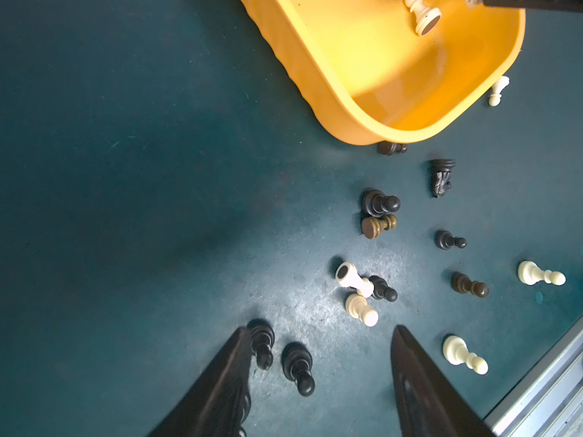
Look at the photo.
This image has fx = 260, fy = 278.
What side-to-side motion aligns the claw with the dark pawn seen at <296, 354>?
=> left by 16 mm
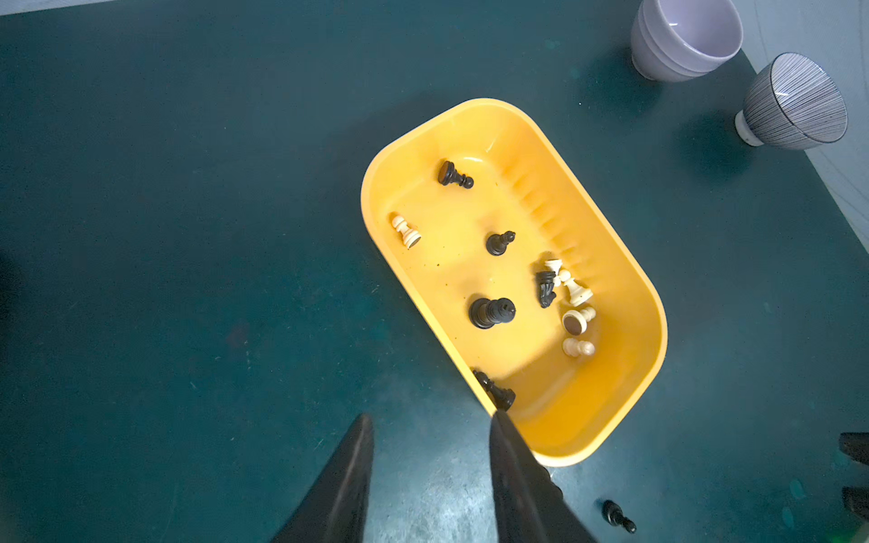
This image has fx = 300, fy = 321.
What side-to-side motion aligns the claw with the black pawn seen at <496, 244>?
=> right by 59 mm
